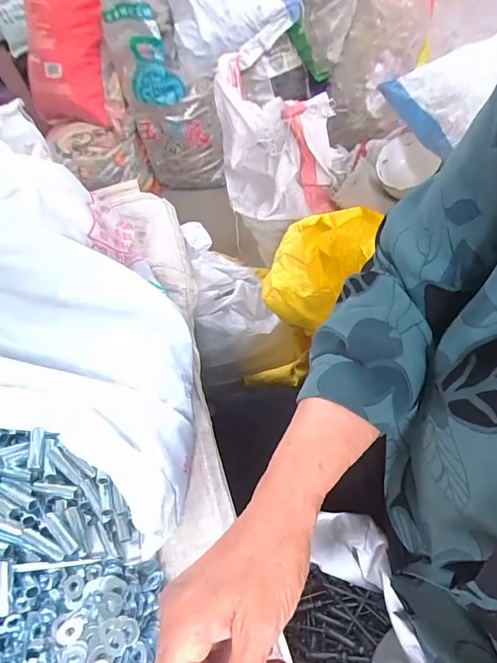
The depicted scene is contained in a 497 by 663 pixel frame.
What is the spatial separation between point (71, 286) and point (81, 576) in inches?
11.14

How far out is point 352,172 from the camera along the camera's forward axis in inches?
33.71

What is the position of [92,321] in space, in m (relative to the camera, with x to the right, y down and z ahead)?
(-0.157, -0.005, 0.453)

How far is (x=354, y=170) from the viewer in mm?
858

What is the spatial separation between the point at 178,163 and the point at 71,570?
142.5 cm

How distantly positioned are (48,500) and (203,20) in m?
1.316

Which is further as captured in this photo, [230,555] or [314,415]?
[314,415]

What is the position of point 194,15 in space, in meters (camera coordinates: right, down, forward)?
(-0.125, -0.789, 1.245)

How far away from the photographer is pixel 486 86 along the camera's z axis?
0.674 metres

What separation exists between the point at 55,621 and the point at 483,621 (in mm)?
326

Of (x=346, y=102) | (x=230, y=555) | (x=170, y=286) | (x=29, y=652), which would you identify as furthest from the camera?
(x=346, y=102)

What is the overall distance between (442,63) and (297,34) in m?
0.848

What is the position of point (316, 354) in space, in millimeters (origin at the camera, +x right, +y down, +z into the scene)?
(54, 20, 316)

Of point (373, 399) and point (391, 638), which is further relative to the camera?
point (391, 638)

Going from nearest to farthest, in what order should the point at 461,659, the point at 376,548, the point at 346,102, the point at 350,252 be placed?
the point at 461,659
the point at 376,548
the point at 350,252
the point at 346,102

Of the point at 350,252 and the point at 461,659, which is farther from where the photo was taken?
the point at 350,252

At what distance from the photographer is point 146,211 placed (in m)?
0.710

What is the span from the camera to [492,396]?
22.3 cm

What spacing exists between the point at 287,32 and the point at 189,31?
32.6cm

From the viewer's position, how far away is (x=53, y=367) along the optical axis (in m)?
0.418

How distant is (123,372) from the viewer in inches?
16.10

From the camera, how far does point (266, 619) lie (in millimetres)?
196

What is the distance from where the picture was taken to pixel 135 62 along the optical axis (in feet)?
4.520
